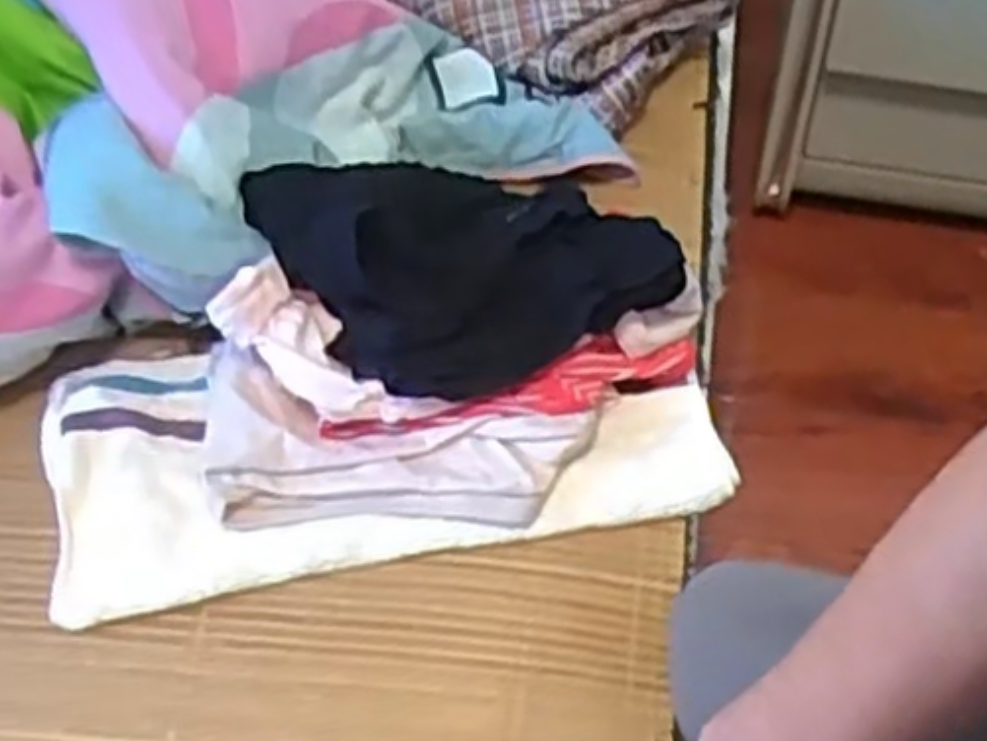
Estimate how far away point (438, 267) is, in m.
0.639
